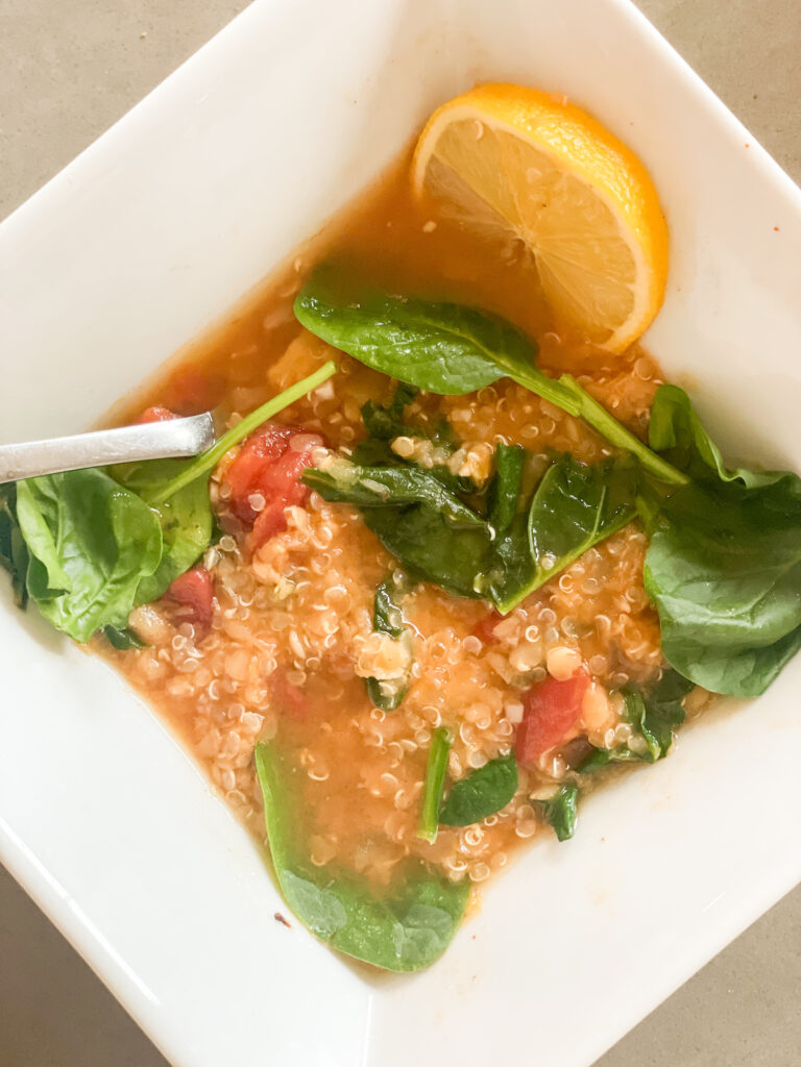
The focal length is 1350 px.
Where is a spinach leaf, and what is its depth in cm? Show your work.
Location: (455, 355)
Edge pixels: (298, 295), (685, 477)
Apparent size = √((685 − 298)² + (477 − 295)²) = 428 px
Real size ≈ 7.8 cm
Depth = focal length × real size / apparent size = 1350 × 7.8 / 428 = 24.6 cm
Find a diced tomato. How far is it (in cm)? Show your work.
Location: (270, 477)
Edge pixels: (253, 546), (291, 426)
Apparent size = √((291 − 253)² + (546 − 426)²) = 126 px
Real size ≈ 2.3 cm
Depth = focal length × real size / apparent size = 1350 × 2.3 / 126 = 24.6 cm
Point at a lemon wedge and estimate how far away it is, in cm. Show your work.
Location: (553, 202)
Edge pixels: (448, 101), (658, 306)
Apparent size = √((658 − 448)² + (306 − 101)²) = 293 px
Real size ≈ 5.0 cm
Depth = focal length × real size / apparent size = 1350 × 5.0 / 293 = 23.0 cm
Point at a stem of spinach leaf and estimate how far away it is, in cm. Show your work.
Location: (242, 432)
Edge pixels: (150, 502), (332, 362)
Apparent size = √((332 − 150)² + (502 − 362)²) = 230 px
Real size ≈ 4.2 cm
Depth = focal length × real size / apparent size = 1350 × 4.2 / 230 = 24.7 cm
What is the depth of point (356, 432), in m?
0.25
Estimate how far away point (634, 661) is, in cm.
24.7
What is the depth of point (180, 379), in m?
0.25
